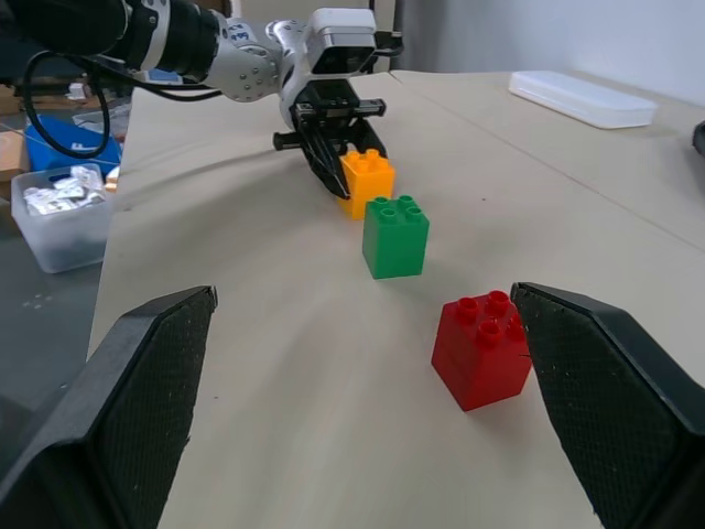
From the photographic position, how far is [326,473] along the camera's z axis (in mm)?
162

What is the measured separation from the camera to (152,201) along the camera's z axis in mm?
335

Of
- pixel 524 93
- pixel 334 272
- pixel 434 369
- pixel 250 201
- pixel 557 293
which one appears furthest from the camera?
pixel 524 93

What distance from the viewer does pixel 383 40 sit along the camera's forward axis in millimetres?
337

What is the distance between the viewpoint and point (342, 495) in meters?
0.156

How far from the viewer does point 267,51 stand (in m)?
0.364

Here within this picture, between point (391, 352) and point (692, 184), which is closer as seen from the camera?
point (391, 352)

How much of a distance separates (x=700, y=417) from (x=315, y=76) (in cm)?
33.3

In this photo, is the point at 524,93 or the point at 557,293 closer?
the point at 557,293

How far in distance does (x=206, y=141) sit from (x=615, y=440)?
442 millimetres

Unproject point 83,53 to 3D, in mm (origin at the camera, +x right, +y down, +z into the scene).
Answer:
(-176, -140, 288)

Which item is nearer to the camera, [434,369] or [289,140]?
[434,369]

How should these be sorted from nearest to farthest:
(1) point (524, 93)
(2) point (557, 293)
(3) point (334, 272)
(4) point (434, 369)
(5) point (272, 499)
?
(2) point (557, 293), (5) point (272, 499), (4) point (434, 369), (3) point (334, 272), (1) point (524, 93)

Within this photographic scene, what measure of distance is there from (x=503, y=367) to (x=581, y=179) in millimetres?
299

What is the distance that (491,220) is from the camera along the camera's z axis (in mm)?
327

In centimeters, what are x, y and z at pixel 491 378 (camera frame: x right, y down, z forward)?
(6.0, 4.8, 17.9)

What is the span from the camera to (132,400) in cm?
6.2

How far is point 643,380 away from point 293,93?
1.112 feet

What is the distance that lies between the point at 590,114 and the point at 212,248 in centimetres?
51.3

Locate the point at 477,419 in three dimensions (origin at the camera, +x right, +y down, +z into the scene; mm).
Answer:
(56, 67, 184)

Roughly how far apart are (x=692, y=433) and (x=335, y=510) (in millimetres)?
126

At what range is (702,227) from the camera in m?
0.330

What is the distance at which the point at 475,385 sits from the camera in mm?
178
